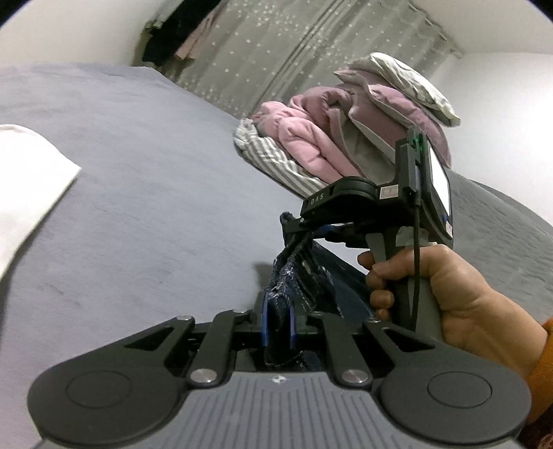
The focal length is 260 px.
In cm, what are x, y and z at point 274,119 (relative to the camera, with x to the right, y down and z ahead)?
(-1.3, -40.4, 81.1)

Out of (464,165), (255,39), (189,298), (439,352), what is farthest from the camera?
(255,39)

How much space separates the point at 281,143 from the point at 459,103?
2.209m

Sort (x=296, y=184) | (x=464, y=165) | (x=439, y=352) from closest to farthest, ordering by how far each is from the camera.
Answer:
(x=439, y=352) → (x=296, y=184) → (x=464, y=165)

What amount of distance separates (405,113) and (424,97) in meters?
0.115

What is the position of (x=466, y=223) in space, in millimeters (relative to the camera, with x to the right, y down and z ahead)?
(1064, -83, 1173)

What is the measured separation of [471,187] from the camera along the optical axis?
4.191 ft

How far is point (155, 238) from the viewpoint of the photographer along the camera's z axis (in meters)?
0.285

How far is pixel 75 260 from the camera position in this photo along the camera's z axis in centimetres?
18.6

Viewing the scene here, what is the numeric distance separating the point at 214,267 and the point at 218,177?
0.298 meters

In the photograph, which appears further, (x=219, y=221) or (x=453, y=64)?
(x=453, y=64)

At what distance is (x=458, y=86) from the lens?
6.029 ft

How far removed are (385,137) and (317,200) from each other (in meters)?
0.675

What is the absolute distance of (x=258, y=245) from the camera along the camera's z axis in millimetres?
420

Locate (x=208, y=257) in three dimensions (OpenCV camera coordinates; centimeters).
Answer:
(-8.9, 2.4, 32.1)

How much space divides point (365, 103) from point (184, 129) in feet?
1.878

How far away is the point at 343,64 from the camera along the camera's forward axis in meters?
2.006

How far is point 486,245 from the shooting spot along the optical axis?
99.2 cm

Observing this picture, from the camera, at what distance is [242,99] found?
7.024 ft

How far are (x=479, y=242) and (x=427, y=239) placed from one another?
1.246m

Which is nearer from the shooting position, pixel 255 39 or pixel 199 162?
pixel 199 162

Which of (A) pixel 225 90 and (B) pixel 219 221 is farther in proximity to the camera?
(A) pixel 225 90

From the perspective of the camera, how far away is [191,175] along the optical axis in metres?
0.480
